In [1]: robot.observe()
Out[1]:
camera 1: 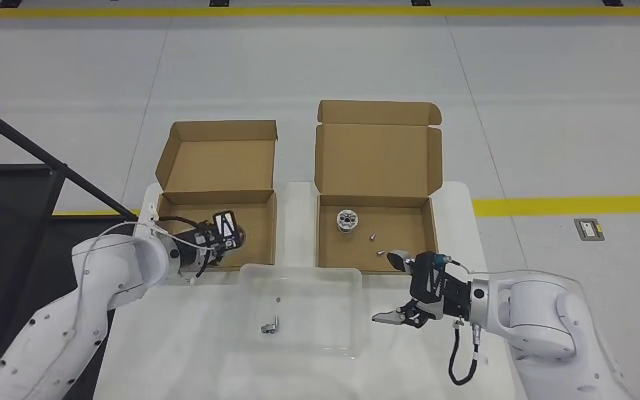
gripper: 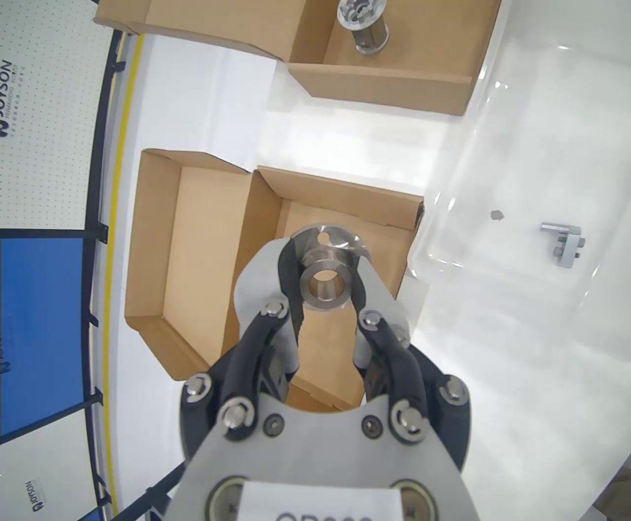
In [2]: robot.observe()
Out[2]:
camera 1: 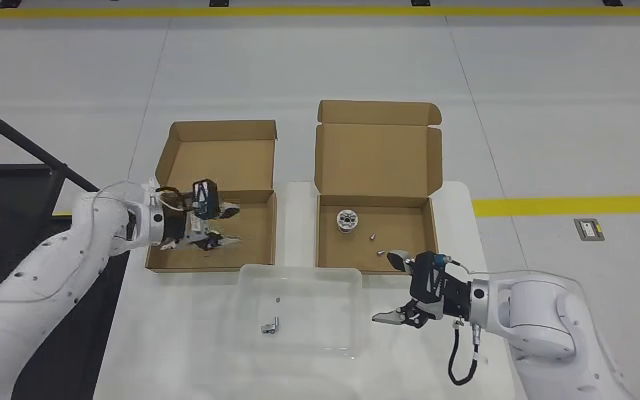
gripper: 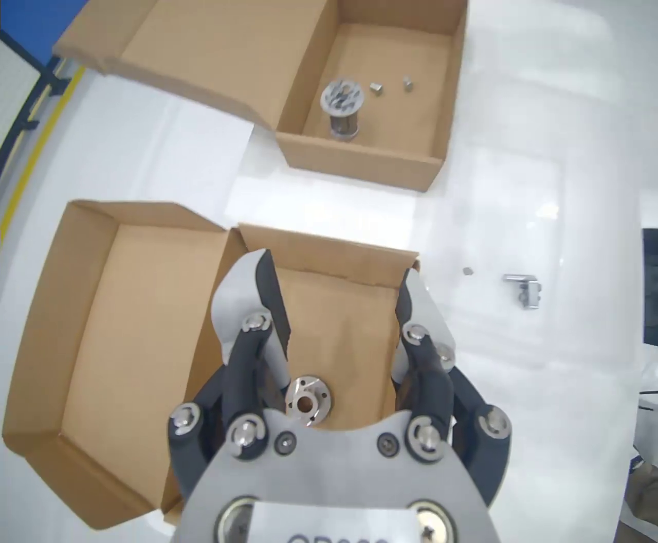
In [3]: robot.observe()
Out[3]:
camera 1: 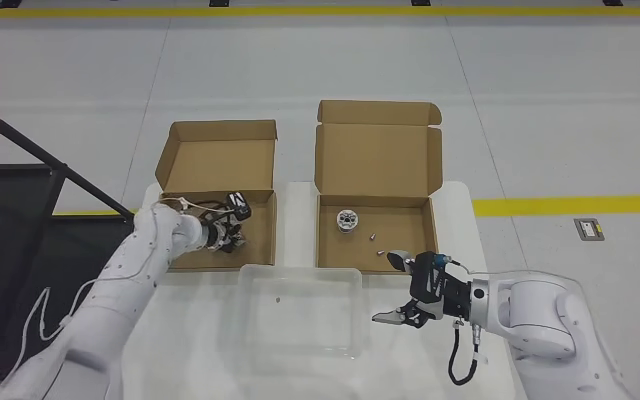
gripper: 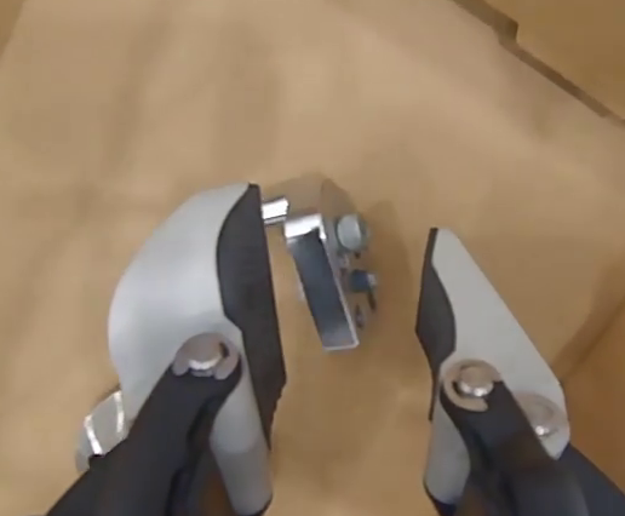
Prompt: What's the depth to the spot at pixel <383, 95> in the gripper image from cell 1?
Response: 263 mm

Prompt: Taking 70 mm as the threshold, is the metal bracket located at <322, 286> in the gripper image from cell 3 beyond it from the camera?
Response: yep

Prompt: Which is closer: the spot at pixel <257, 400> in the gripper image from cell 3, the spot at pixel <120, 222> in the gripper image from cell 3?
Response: the spot at pixel <257, 400> in the gripper image from cell 3

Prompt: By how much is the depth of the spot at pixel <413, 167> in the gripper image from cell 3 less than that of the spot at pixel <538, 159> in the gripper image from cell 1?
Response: 77 mm

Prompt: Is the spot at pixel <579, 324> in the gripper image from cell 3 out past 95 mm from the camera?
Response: yep

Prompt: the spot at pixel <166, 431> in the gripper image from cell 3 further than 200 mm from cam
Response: nope

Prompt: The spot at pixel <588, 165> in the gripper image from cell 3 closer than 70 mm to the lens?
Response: nope

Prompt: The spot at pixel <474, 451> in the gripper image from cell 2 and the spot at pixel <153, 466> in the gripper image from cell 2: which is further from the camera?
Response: the spot at pixel <153, 466> in the gripper image from cell 2

